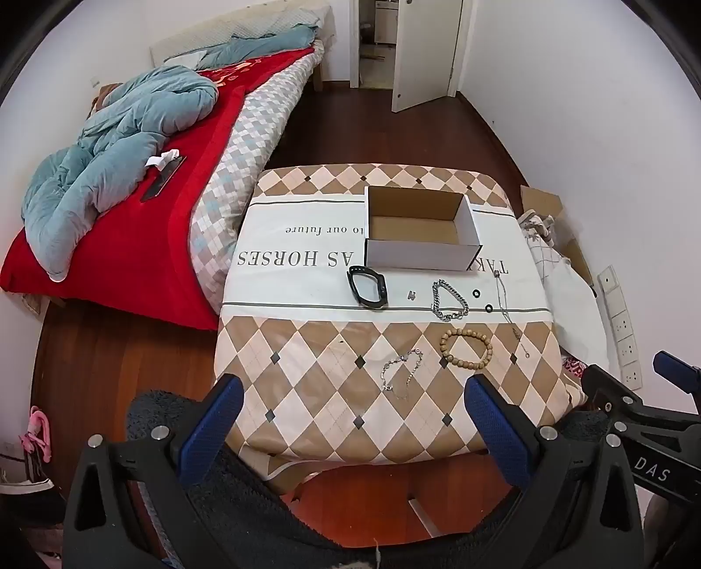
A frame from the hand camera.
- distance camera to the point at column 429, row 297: 16 inches.
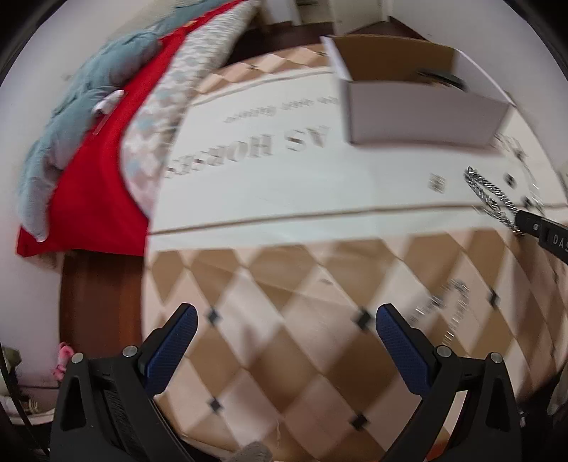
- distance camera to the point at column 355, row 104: 6 inches.
